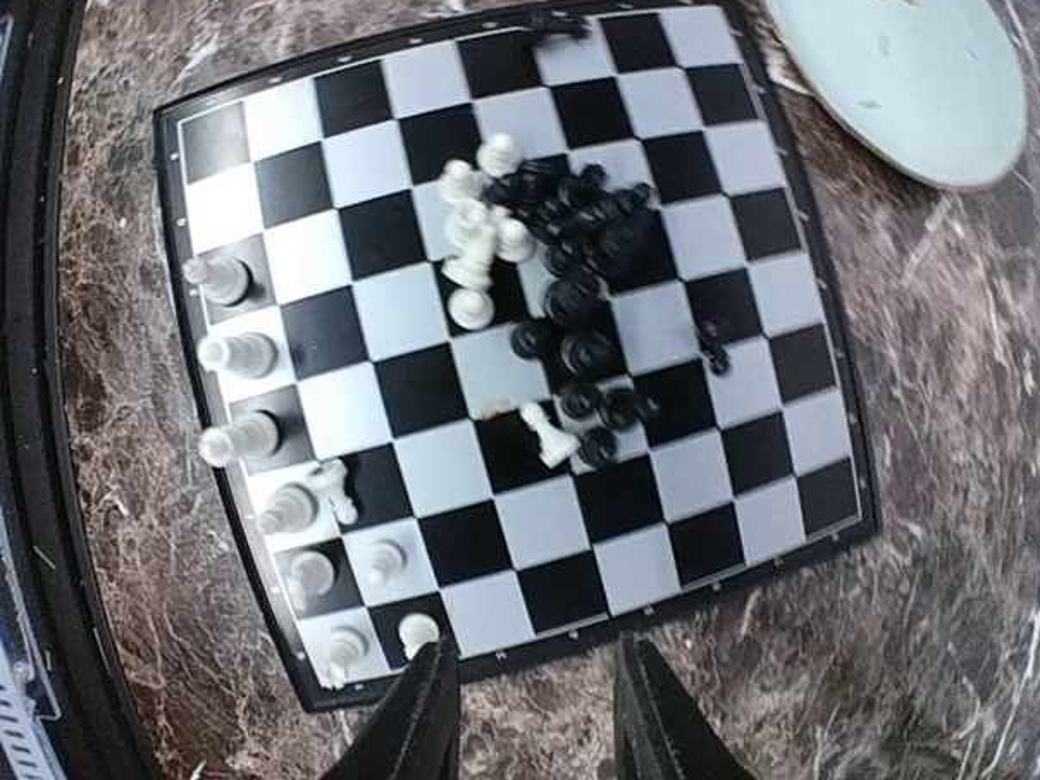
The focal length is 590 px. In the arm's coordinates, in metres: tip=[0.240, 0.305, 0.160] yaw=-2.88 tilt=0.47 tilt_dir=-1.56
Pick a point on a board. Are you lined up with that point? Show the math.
Board: at (300, 167)
Spot straight below the gripper: (494, 506)
Gap right in the image ≈ -0.080 m
Gap up in the image ≈ 0.135 m
Image right, in the arm's axes = (cos(yaw), sin(yaw)) = (cos(-2.88), sin(-2.88)) = (-0.966, -0.259)
Image up, in the arm's axes = (-sin(yaw), cos(yaw)) = (0.259, -0.966)
Move = gap right * image right + gap up * image up = -0.080 * (-0.966, -0.259) + 0.135 * (0.259, -0.966) = (0.112, -0.110) m
Target = tip + move = (0.240, 0.305) + (0.112, -0.110) = (0.352, 0.195) m
Length of the move = sqrt(0.112^2 + (-0.110)^2) = 0.157 m
Lined up (within 0.02 m)? 0.157 >= 0.02, so no
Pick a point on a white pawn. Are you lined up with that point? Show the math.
White pawn: at (224, 279)
Spot straight below the gripper: (494, 506)
Gap right in the image ≈ -0.104 m
Gap up in the image ≈ 0.087 m
Image right, in the arm's axes = (cos(yaw), sin(yaw)) = (cos(-2.88), sin(-2.88)) = (-0.966, -0.259)
Image up, in the arm's axes = (-sin(yaw), cos(yaw)) = (0.259, -0.966)
Move = gap right * image right + gap up * image up = -0.104 * (-0.966, -0.259) + 0.087 * (0.259, -0.966) = (0.123, -0.057) m
Target = tip + move = (0.240, 0.305) + (0.123, -0.057) = (0.363, 0.248) m
Length of the move = sqrt(0.123^2 + (-0.057)^2) = 0.136 m
Lined up (within 0.02 m)? 0.136 >= 0.02, so no
